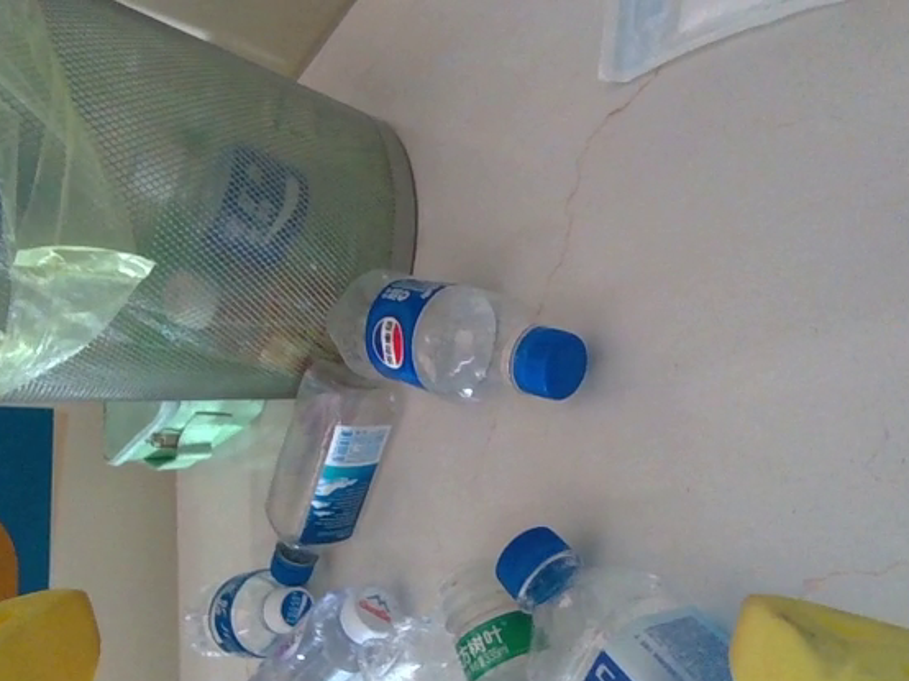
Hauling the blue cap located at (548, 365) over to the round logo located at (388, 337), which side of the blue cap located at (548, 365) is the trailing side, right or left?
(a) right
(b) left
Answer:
a
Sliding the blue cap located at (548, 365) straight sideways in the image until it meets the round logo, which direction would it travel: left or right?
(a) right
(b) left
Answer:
b
